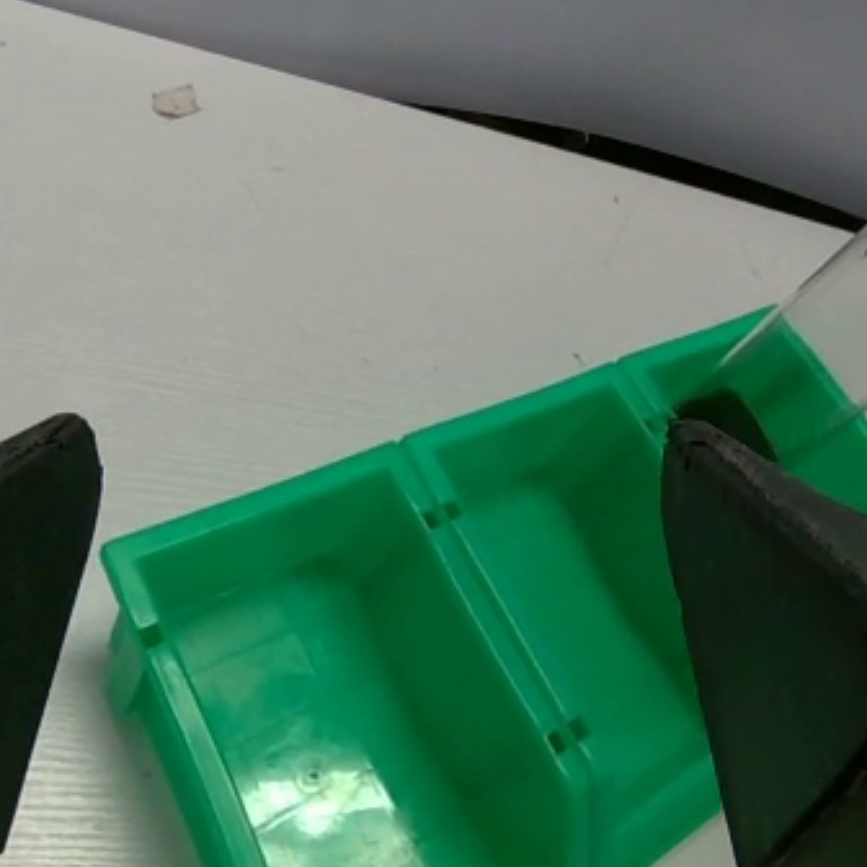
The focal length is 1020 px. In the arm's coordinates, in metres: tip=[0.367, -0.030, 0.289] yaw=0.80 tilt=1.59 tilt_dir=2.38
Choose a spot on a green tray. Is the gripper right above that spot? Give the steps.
Green tray: pixel (398, 667)
Where the gripper would land: (110, 862)
Error right in the picture ~ 0.098 m
Error up in the picture ~ 0.078 m
Picture right, in the arm's axes = (cos(yaw), sin(yaw)) = (cos(0.80), sin(0.80)) = (0.697, 0.717)
Picture up, in the arm's axes = (-sin(yaw), cos(yaw)) = (-0.717, 0.697)
Move = error right * picture right + error up * picture up = 0.098 * (0.697, 0.717) + 0.078 * (-0.717, 0.697) = (0.012, 0.125) m
Target = tip + move = (0.367, -0.030) + (0.012, 0.125) = (0.379, 0.095) m
Distance to move = sqrt(0.012**2 + 0.125**2) = 0.126 m
Lined up (within 0.02 m)? 0.126 >= 0.02, so no
